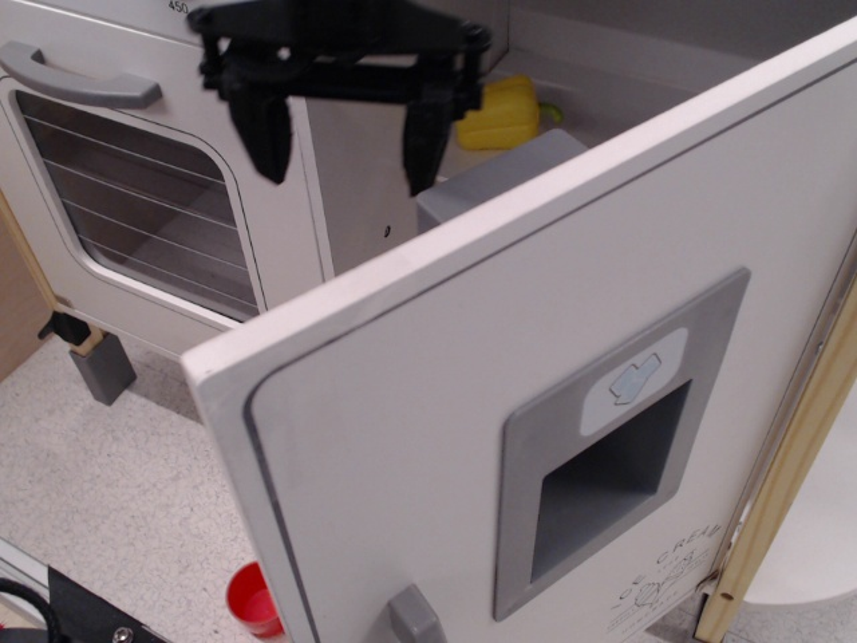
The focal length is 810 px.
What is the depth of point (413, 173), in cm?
31.1
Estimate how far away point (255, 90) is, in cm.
28.2
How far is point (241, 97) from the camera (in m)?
0.285
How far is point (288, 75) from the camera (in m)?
0.288
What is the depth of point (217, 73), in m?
0.289
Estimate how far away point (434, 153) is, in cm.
30.0
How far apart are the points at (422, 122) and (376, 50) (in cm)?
3.1
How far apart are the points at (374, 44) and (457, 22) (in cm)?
3.2
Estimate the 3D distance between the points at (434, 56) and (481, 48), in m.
0.020
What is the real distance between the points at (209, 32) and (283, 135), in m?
0.057
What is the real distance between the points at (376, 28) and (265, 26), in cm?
3.9
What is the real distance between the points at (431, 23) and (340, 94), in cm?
4.1
